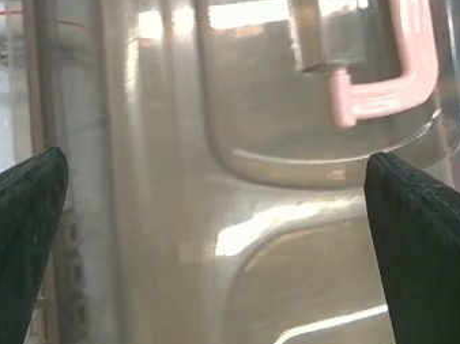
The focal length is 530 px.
Is the pink handle positioned less than 50mm from the arm's fingertips?
=> No.
